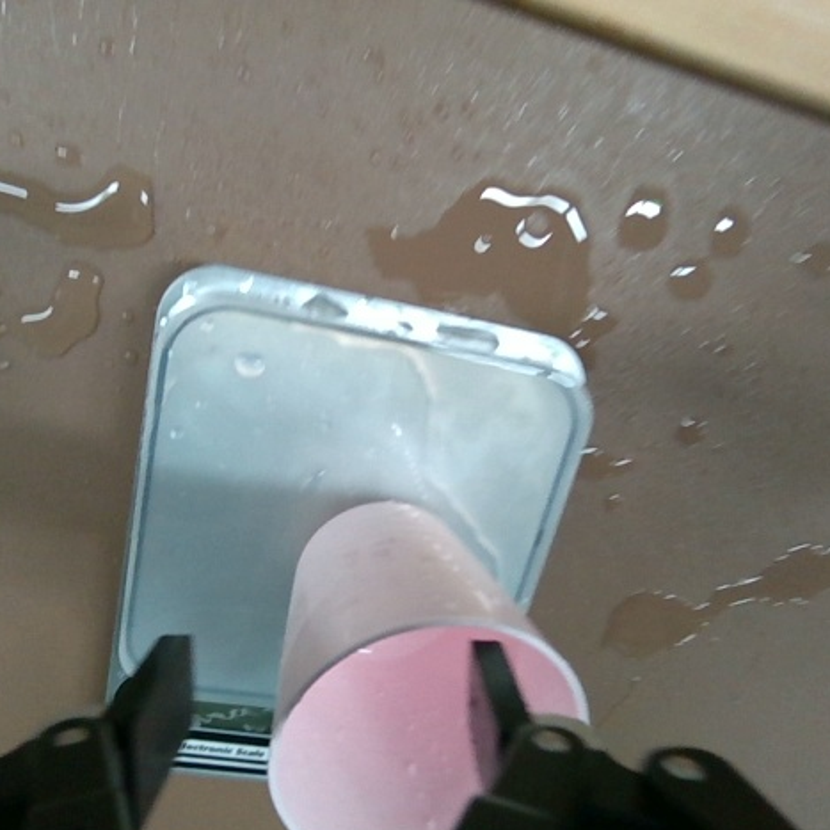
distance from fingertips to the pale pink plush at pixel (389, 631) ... No pale pink plush in view.
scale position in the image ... (333, 427)
